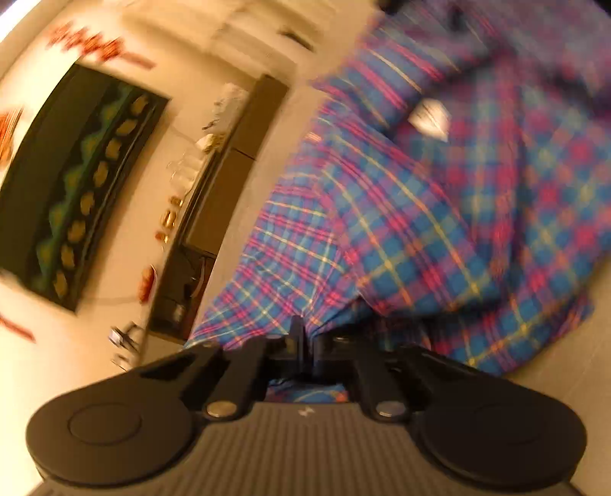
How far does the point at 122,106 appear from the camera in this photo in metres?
1.264

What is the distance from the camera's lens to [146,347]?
4.075 ft

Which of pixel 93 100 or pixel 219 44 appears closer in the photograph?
pixel 93 100

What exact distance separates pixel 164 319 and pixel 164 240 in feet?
1.538

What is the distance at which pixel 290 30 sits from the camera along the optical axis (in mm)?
1509

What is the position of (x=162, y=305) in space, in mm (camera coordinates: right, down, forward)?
(-849, 251, 1488)

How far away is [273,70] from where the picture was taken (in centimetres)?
162.2

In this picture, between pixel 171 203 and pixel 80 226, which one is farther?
pixel 171 203

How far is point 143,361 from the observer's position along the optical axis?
48.43 inches

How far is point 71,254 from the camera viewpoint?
118.3cm

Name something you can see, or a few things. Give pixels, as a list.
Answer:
- plaid shirt [439,214]

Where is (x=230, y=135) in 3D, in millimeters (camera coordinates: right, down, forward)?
(-444, -711, 1458)

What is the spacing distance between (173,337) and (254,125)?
4.135 feet

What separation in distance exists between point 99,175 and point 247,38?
125.6 cm

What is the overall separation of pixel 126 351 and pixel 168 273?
1.800 feet

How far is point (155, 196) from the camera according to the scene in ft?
5.084

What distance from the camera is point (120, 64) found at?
49.57 inches
